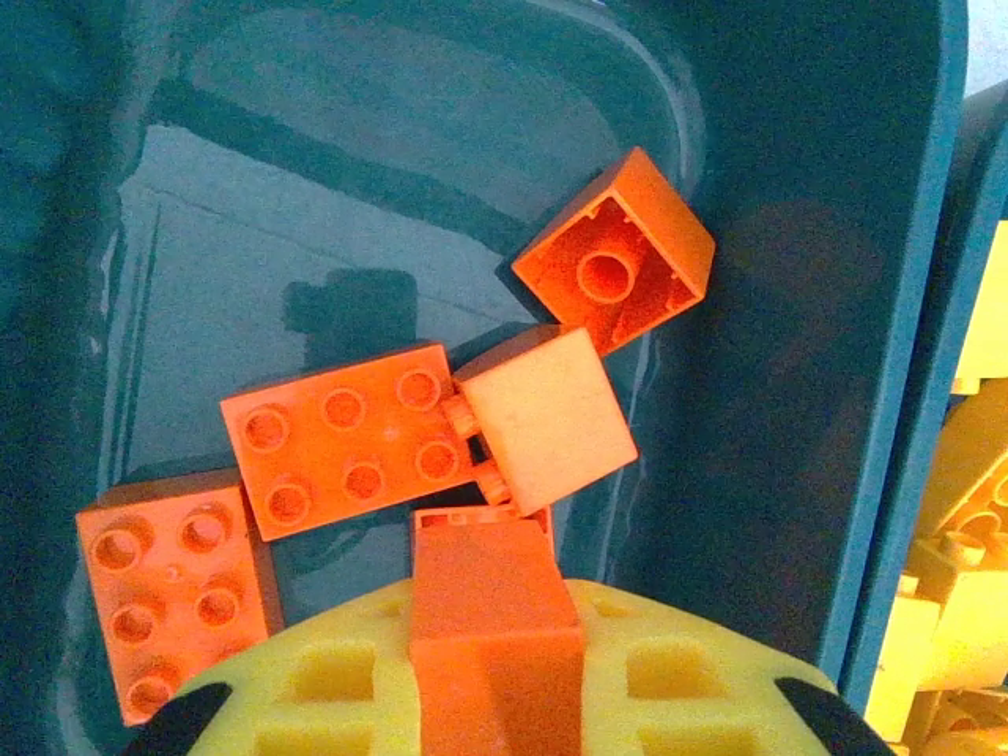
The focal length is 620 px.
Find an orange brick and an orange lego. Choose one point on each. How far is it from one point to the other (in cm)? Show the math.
Orange brick: at (334, 444), depth ≈ 13.1 cm
Orange lego: at (621, 260), depth ≈ 14.4 cm
Difference across the image ≈ 7.6 cm
Depth difference = 14.4 − 13.1 = 1.3 cm
Straight-line distance = √(difference across the image² + depth difference²) = √(7.6² + 1.3²) = 7.7 cm
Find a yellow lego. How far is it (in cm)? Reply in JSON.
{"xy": [907, 618], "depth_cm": 15.4}
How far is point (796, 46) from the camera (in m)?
0.127
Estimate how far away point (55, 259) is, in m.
0.121
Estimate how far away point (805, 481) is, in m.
0.120
